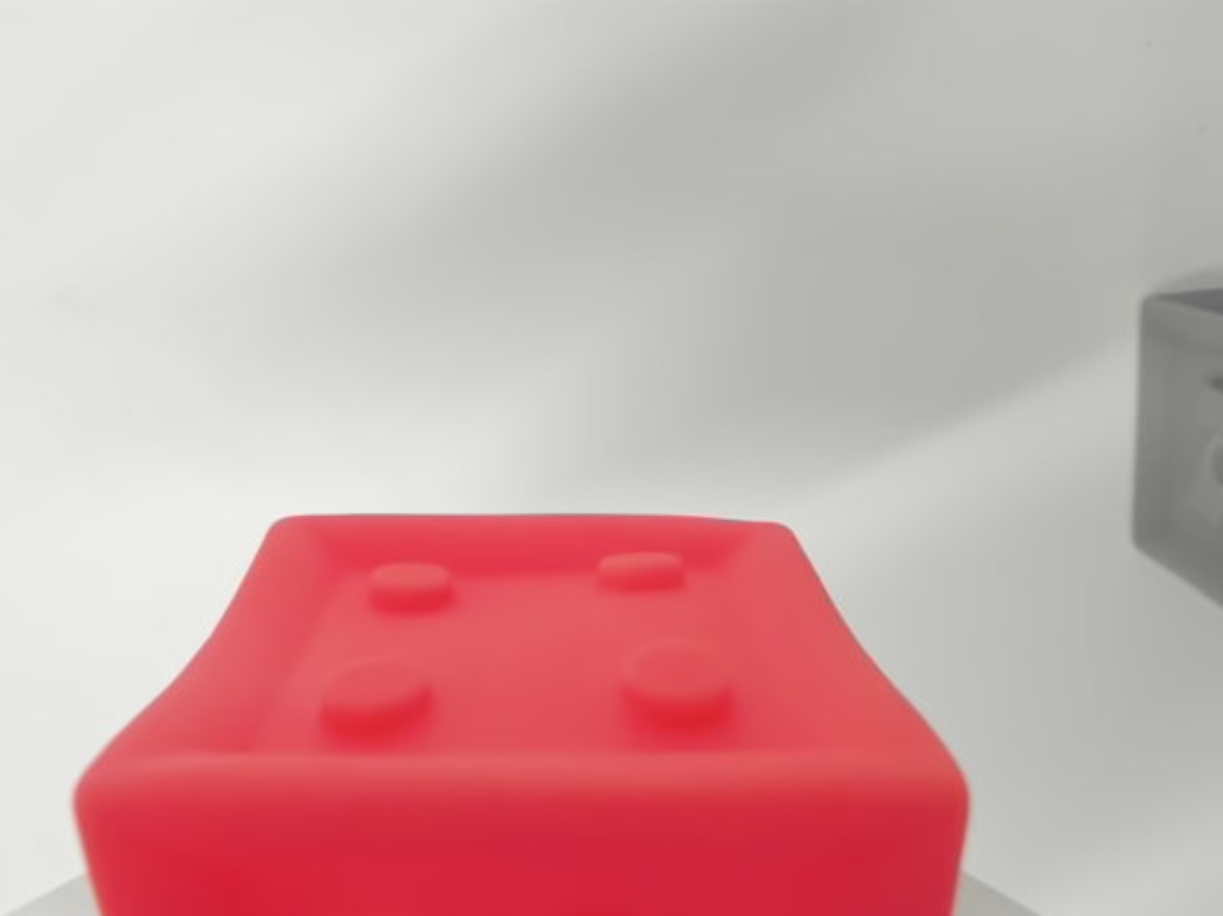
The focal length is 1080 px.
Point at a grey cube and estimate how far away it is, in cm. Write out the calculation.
Position in the image: (1177, 505)
Edges: (1178, 295), (1178, 571)
Apparent size = 571 - 295 = 276 px
True size ≈ 5.5 cm
Distance = focal length * true size / apparent size = 1080 * 5.5 / 276 = 21.5 cm
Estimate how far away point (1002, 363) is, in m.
0.224
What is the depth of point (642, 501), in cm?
23.4
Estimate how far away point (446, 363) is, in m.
0.226
